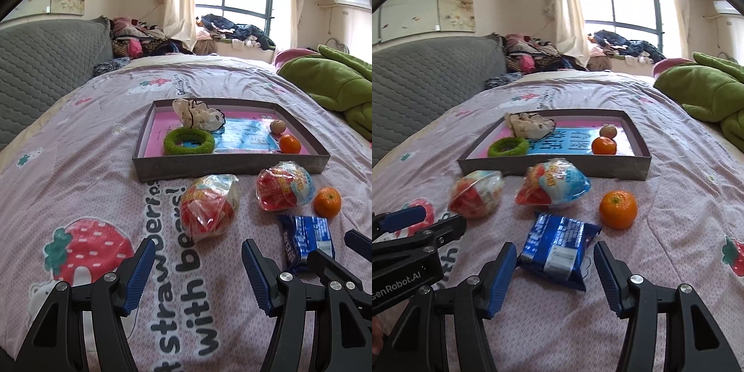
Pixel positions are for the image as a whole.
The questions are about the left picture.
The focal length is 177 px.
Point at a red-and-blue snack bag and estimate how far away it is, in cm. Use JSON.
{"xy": [285, 186], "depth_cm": 16.1}
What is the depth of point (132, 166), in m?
0.24
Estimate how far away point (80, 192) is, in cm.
20.8
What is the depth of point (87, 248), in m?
0.15
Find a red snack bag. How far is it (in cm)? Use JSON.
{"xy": [209, 209], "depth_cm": 13.6}
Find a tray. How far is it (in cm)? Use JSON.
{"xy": [232, 168], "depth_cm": 23.0}
